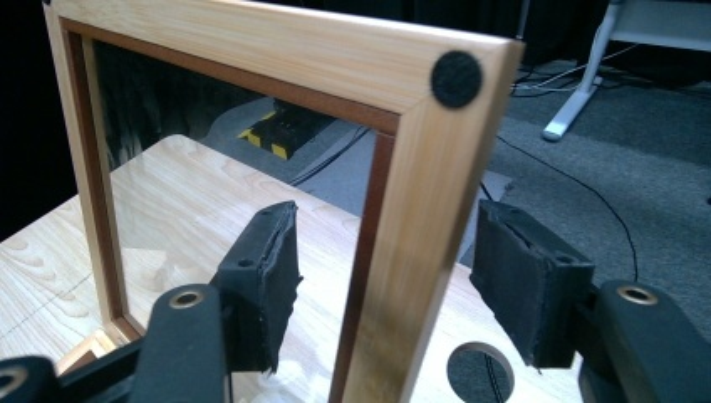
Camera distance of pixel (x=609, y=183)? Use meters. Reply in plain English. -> Roughly 1.239 meters from the viewpoint.
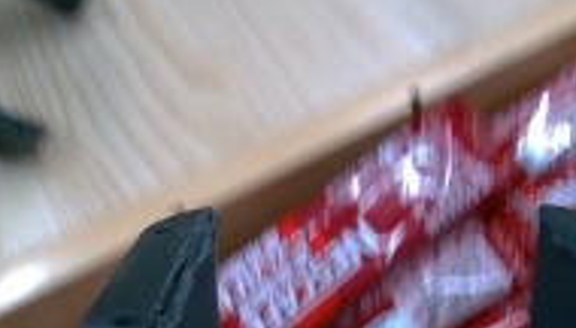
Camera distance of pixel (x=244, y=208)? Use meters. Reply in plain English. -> Roughly 0.174 meters from the viewpoint.
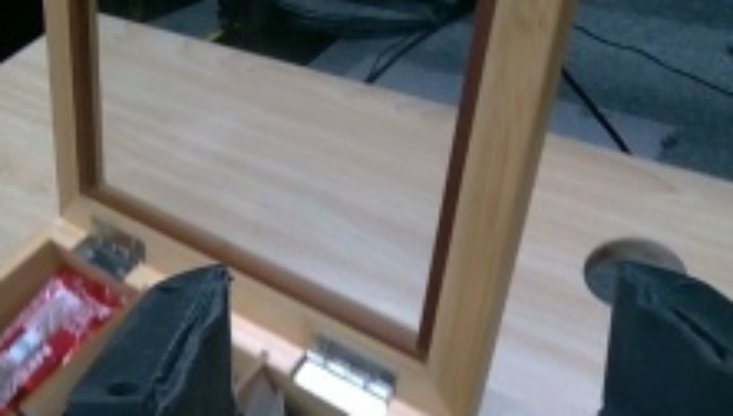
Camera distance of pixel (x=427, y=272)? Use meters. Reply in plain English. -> Roughly 0.240 meters from the viewpoint.
